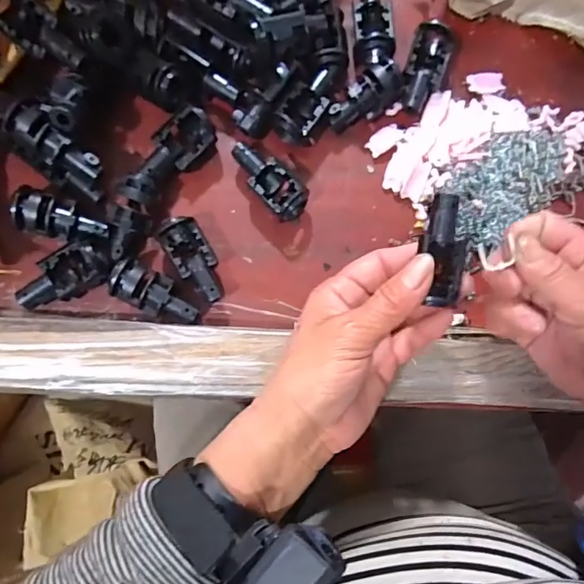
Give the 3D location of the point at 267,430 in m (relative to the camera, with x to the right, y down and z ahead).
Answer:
(-0.011, 0.066, 0.218)

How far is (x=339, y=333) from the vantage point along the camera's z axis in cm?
21.8

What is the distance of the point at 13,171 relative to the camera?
33.0cm

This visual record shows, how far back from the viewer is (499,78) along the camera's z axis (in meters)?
0.343

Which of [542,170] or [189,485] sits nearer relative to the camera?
[189,485]

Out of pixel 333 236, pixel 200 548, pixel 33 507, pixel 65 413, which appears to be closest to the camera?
pixel 200 548

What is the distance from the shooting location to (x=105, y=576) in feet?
0.656

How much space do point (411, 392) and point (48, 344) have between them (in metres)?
0.225

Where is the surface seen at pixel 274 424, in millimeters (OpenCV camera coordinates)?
(-8, 63, 218)

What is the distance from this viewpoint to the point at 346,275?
0.831 feet

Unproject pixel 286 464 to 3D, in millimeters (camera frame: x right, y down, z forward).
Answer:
(-2, 84, 222)

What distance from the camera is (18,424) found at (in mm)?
809

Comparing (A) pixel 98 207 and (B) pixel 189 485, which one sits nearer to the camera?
(B) pixel 189 485

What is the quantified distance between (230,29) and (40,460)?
0.767 m

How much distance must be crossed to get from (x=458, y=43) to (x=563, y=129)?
0.093 metres

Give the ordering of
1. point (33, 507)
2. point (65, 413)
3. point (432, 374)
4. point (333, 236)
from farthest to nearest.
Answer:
point (65, 413) → point (33, 507) → point (333, 236) → point (432, 374)

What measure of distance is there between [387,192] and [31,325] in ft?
0.784

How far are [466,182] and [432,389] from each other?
14.1 cm

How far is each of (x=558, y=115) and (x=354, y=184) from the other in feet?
0.499

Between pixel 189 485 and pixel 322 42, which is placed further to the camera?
pixel 322 42

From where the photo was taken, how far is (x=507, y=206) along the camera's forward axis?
32.3cm

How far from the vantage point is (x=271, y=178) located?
0.327 metres

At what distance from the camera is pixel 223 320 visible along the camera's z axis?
0.319m
